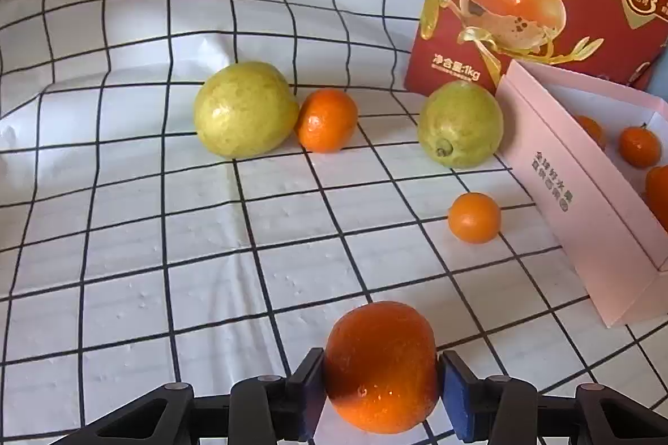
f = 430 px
Question: What width must the gripper clear to close on the tangerine located at (327,120)?
Answer: 3.6 cm

Question: Determine whether the small kumquat-like orange located at (474,217) is narrower than 2 cm. Yes or no?
Answer: no

Question: Of the tangerine located at (327,120) and the checked tablecloth located at (125,247), which has the smaller depth?
Answer: the checked tablecloth

